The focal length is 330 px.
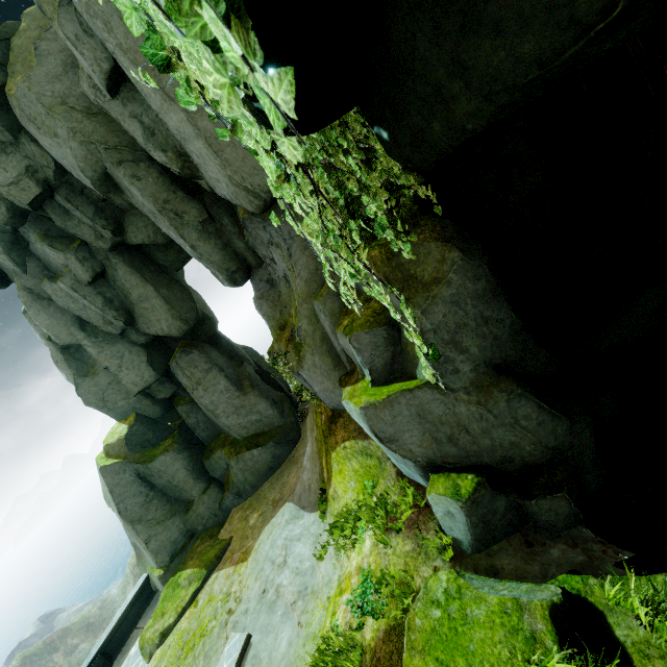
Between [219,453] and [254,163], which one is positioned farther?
[219,453]

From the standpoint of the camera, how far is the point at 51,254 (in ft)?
42.6

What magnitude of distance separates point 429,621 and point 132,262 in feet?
47.8

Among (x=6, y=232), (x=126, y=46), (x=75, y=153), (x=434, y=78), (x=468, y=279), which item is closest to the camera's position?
(x=434, y=78)

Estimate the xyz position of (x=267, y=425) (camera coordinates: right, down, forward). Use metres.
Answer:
(-3.04, 4.24, 15.32)

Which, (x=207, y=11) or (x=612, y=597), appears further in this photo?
(x=612, y=597)

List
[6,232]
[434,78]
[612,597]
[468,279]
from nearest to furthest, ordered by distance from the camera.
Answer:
[434,78]
[612,597]
[468,279]
[6,232]

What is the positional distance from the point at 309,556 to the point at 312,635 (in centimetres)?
223

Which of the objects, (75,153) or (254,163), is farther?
(75,153)

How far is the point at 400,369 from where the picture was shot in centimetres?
600

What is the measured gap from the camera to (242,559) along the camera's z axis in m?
11.3

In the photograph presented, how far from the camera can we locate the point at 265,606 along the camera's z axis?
352 inches

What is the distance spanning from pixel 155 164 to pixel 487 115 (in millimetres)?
9436

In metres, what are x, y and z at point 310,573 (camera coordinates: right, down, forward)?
(-0.61, 6.26, 8.70)

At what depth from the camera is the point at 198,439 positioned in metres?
17.1

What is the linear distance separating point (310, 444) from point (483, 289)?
8.55m

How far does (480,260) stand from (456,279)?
42 cm

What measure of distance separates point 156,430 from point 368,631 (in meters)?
14.5

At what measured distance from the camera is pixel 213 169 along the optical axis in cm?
746

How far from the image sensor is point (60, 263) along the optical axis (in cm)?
1302

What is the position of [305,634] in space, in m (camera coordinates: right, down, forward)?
(-0.60, 6.59, 7.30)

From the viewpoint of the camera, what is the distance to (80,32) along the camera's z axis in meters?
6.53

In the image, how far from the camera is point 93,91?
7.50m
